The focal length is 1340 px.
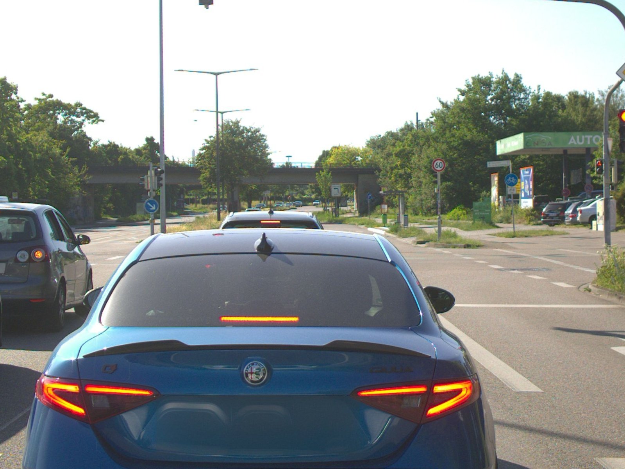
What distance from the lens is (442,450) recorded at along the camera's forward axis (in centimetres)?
465

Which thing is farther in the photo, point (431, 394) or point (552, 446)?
point (552, 446)

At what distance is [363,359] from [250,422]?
44 centimetres

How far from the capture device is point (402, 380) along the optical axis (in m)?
4.65

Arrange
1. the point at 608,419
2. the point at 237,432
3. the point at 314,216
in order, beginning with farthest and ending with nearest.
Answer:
the point at 314,216, the point at 608,419, the point at 237,432

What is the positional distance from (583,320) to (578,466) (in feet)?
35.5

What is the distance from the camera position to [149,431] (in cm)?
462

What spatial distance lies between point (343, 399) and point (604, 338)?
12.2m

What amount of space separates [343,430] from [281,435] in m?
0.21

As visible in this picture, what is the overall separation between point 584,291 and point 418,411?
20.4m

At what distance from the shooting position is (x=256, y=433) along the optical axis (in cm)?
446

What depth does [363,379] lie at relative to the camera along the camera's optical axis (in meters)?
4.61

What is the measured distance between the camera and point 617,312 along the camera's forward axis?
788 inches

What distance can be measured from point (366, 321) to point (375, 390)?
0.50 m

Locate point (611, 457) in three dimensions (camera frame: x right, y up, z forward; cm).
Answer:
(185, -137, 829)

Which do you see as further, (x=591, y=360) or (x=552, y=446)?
(x=591, y=360)

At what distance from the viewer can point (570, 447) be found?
8720 millimetres

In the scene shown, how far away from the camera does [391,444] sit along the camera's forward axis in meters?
4.64

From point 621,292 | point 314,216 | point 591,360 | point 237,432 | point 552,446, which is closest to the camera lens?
point 237,432

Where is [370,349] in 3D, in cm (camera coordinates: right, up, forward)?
(21, -41, 478)

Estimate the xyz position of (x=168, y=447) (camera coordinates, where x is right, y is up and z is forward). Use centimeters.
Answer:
(-50, -73, 463)

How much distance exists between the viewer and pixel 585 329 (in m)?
17.4

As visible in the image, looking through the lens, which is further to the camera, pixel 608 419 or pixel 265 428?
pixel 608 419
